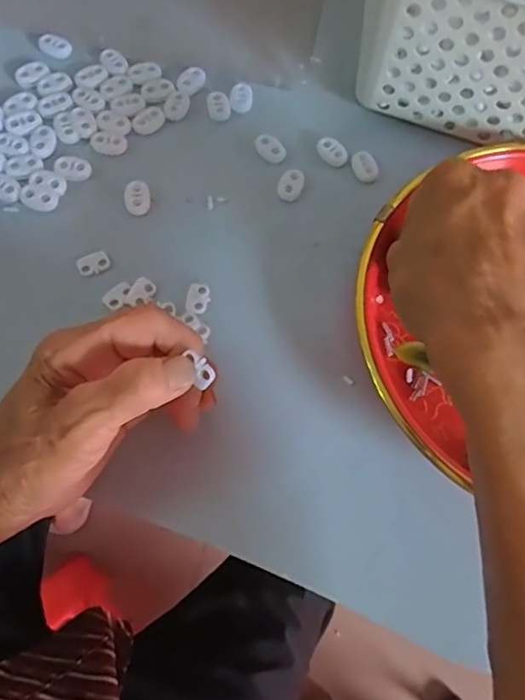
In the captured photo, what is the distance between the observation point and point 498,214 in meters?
0.237

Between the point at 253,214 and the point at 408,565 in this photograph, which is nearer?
the point at 408,565

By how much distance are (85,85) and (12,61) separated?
0.180 ft

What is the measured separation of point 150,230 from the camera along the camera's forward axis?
338 mm

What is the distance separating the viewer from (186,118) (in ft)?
1.202

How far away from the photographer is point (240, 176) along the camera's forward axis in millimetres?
352

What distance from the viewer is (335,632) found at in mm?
929

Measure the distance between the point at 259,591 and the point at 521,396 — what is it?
0.376 meters

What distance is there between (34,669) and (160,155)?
1.199 ft

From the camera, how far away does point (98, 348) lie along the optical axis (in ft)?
0.813

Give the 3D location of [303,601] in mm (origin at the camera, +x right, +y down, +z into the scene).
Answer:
(37, 231, 519)

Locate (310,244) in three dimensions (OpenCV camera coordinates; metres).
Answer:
(0.029, -0.064, 0.339)

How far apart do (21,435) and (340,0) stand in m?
0.297

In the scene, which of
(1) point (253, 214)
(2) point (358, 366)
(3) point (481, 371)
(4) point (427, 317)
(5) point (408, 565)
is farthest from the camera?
(1) point (253, 214)

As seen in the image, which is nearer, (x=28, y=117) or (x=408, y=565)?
(x=408, y=565)

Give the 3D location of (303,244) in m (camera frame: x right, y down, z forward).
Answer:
(0.025, -0.064, 0.339)

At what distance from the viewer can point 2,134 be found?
349 mm

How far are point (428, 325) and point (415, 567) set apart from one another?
129 mm

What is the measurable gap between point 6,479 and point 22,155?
0.697 ft

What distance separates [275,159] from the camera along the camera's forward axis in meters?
0.358

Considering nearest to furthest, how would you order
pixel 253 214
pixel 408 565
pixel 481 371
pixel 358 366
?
pixel 481 371 < pixel 408 565 < pixel 358 366 < pixel 253 214

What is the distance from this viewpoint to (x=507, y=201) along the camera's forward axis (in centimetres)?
24.2

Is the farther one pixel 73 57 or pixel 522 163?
pixel 73 57
